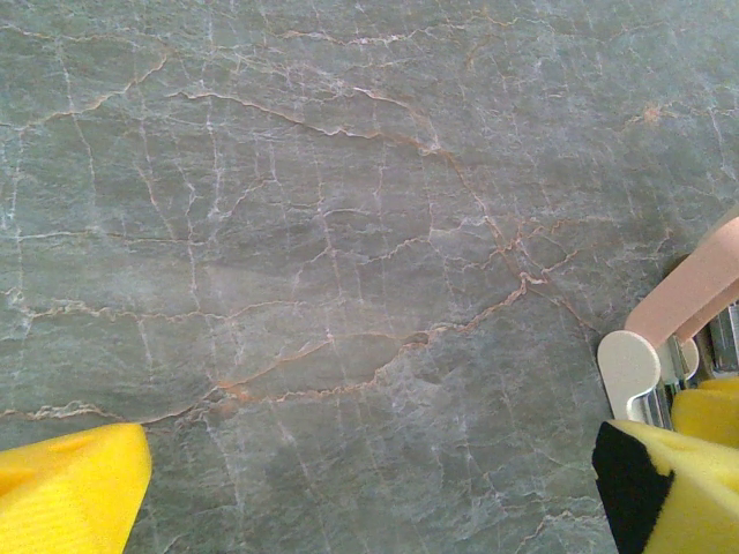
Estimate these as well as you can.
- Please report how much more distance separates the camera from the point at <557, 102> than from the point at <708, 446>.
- roughly 15.1 centimetres
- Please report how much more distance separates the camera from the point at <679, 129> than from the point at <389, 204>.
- roughly 9.2 centimetres
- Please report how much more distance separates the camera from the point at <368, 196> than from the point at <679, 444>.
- roughly 9.2 centimetres
